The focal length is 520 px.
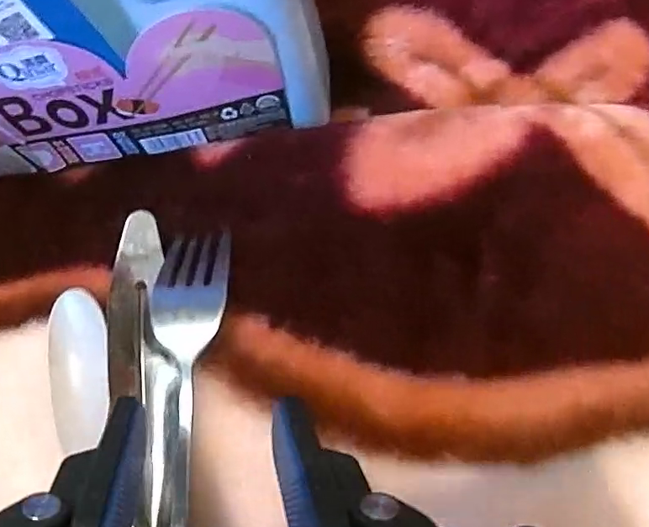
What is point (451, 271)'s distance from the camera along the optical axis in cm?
15.1

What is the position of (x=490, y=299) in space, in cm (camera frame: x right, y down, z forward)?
(4.9, 1.0, 14.4)

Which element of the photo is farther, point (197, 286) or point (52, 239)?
point (52, 239)

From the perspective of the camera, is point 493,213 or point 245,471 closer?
point 245,471

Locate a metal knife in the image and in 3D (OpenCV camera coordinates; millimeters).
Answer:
(127,312), at (-61, 15, 151)

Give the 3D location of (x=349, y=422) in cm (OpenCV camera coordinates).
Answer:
(0.8, 4.2, 13.5)

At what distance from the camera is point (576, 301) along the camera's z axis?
0.14m

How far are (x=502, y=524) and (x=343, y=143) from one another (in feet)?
0.43

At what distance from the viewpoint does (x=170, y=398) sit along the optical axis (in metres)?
0.14

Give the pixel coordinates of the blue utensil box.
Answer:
(87, 51)

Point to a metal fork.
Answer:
[184,371]

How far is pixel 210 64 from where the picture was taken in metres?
0.16

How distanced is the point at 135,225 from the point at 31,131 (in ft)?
0.22

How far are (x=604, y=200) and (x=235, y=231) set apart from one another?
0.12m

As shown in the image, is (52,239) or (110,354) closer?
(110,354)

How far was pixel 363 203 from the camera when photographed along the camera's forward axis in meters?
0.17

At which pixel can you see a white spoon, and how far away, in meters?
(76, 358), 0.142 meters

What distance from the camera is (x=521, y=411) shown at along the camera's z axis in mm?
128

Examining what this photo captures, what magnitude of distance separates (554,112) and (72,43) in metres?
0.17

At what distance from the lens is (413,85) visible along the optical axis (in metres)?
0.21

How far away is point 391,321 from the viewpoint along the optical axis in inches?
5.78
